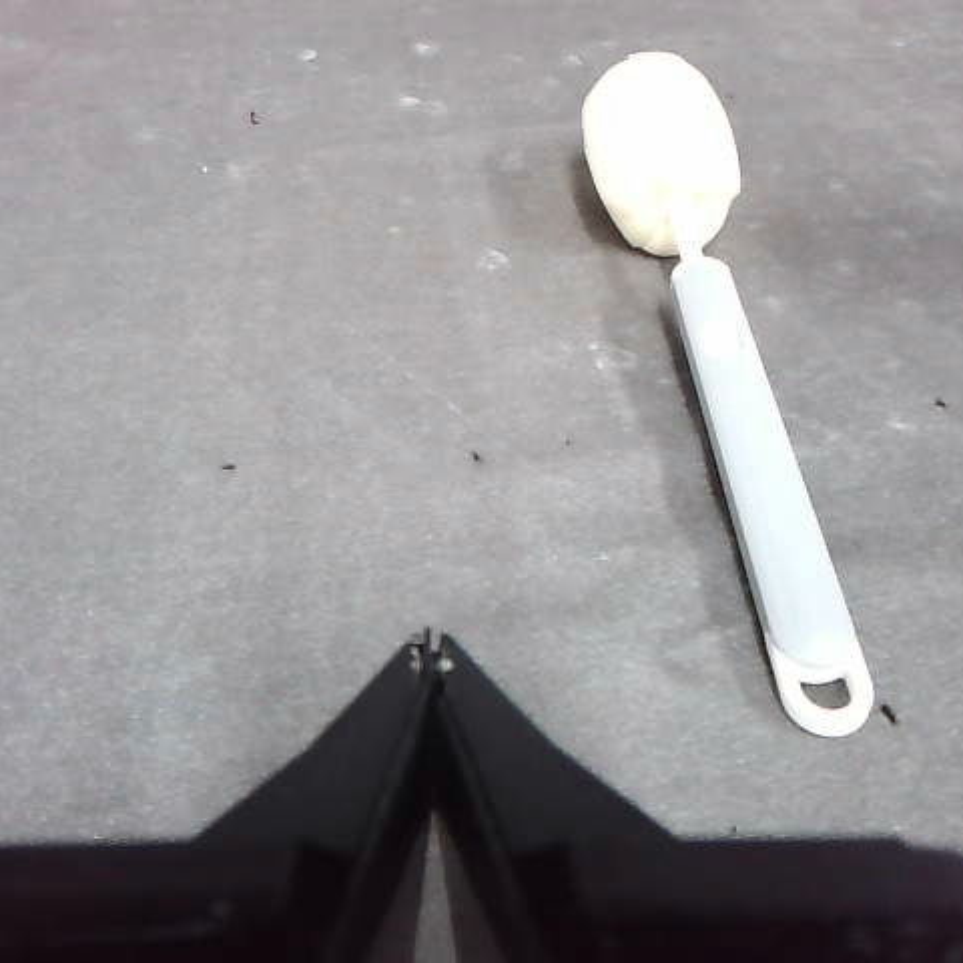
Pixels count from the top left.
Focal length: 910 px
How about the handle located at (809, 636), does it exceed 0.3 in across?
yes
